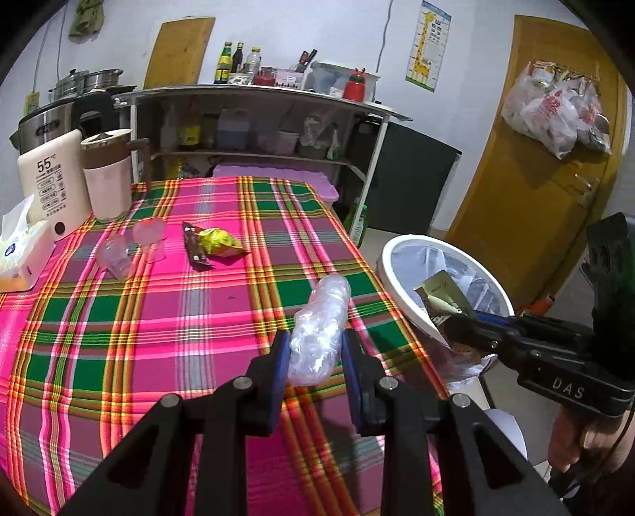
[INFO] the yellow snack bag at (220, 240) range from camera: 24cm
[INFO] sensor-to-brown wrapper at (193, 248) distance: 25cm
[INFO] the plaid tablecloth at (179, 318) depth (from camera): 19cm
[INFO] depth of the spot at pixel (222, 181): 41cm
